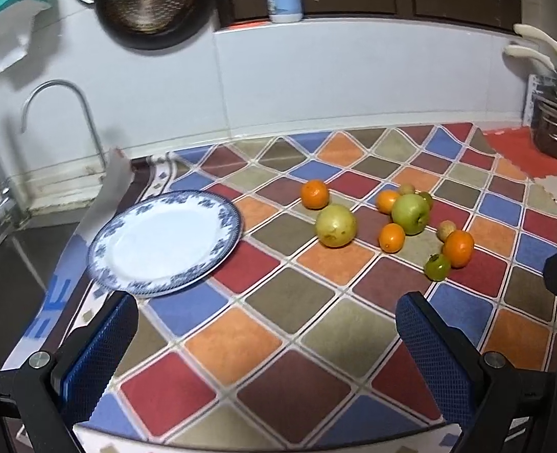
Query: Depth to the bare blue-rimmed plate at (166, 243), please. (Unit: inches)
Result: 15.6 in
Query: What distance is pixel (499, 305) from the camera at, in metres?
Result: 0.262 m
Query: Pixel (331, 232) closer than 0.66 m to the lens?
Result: yes
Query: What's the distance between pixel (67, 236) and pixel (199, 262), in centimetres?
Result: 31.1 cm
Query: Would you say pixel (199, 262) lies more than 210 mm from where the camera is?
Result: yes
